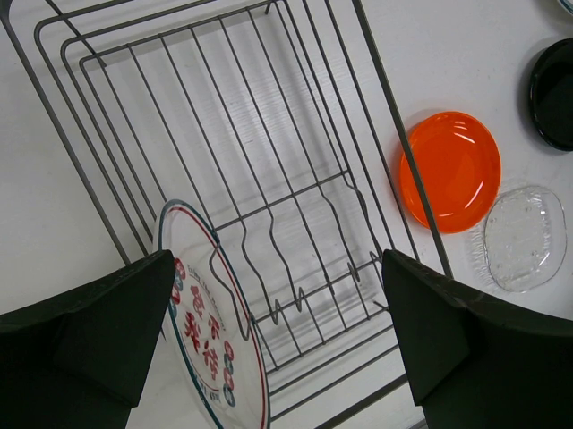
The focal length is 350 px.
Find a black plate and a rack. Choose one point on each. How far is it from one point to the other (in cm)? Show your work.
Black plate: at (551, 76), depth ≈ 47.2 cm
Rack: at (218, 109), depth ≈ 36.8 cm
Difference in the image plane ≈ 44.0 cm
Depth difference = 47.2 - 36.8 = 10.4 cm
Straight-line distance = √(difference in the image plane² + depth difference²) = √(44.0² + 10.4²) = 45.2 cm
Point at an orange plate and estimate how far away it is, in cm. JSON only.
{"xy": [454, 149], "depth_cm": 44.5}
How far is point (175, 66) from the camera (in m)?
0.35
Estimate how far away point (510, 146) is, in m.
0.47
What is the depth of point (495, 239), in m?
0.48
